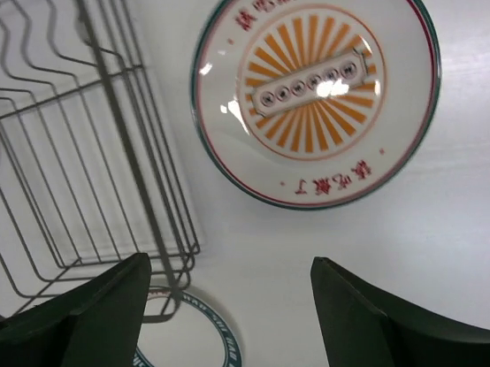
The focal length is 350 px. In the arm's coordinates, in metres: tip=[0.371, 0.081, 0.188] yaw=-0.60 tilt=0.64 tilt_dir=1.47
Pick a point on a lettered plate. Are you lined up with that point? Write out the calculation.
Lettered plate: pixel (315, 88)
Spot straight below the gripper: (300, 175)
Gap right in the picture ≈ 0.009 m
Gap up in the picture ≈ 0.077 m
Picture right, in the arm's axes = (cos(yaw), sin(yaw)) = (cos(-0.60), sin(-0.60)) = (0.825, -0.565)
Picture up, in the arm's axes = (-sin(yaw), cos(yaw)) = (0.565, 0.825)
Move = gap right × picture right + gap up × picture up = 0.009 × (0.825, -0.565) + 0.077 × (0.565, 0.825) = (0.051, 0.058) m
Target = tip + move = (0.371, 0.081) + (0.051, 0.058) = (0.422, 0.139) m
Length of the move = √(0.051² + 0.058²) = 0.077 m
Lined up (within 0.02 m)? 0.077 ≥ 0.02, so no
